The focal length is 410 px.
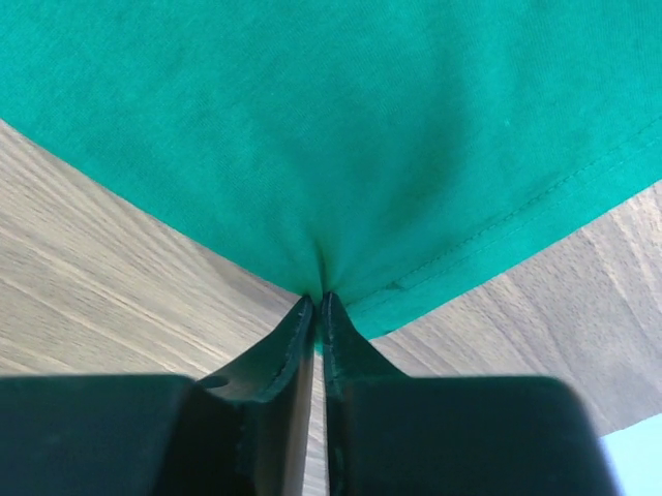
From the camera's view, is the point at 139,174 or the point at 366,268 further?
the point at 366,268

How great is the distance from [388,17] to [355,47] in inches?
0.40

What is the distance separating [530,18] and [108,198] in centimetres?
12.3

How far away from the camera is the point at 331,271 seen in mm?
143

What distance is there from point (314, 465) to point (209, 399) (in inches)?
1.35

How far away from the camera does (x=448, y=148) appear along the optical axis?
0.119 m

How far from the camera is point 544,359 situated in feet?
0.615

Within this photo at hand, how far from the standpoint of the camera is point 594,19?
10.2 centimetres

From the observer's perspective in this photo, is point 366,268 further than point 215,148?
Yes

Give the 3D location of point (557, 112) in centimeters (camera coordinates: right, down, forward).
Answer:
(6.4, -4.0, 11.5)

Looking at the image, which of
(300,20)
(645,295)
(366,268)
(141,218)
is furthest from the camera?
(645,295)

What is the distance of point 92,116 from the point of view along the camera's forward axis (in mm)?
104

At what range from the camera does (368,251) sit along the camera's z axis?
0.139 metres

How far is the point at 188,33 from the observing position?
9.5 centimetres

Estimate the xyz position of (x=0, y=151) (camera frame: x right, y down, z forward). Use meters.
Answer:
(-0.088, -0.026, 0.107)

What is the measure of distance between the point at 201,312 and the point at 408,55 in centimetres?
10.9

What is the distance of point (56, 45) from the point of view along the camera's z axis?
0.094 metres
